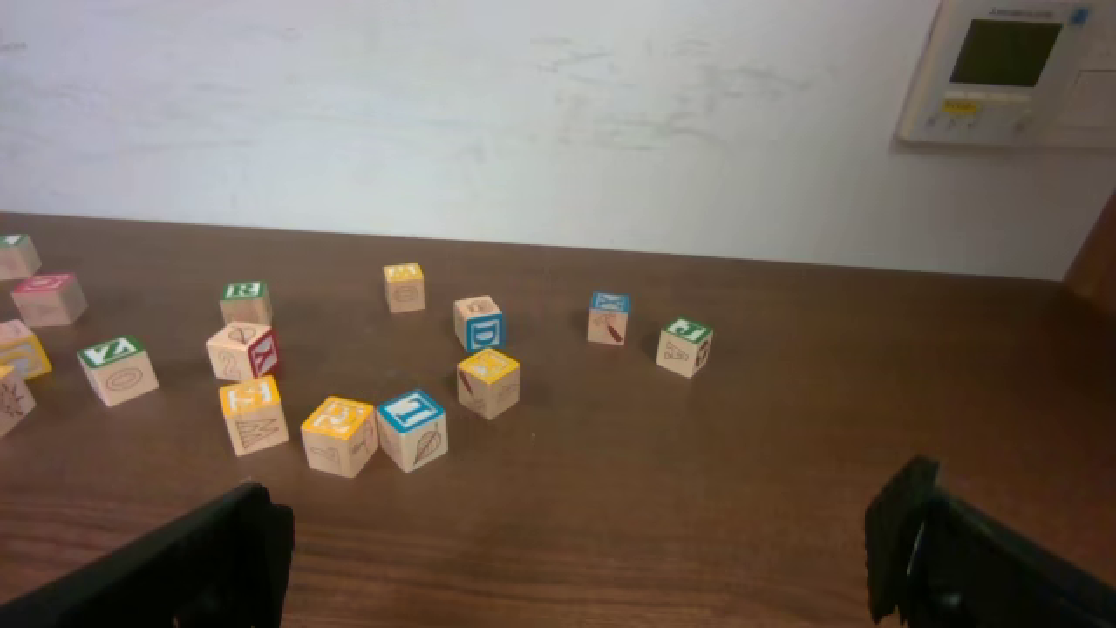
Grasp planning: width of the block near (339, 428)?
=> 0.045m
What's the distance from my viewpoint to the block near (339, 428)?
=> 0.318m
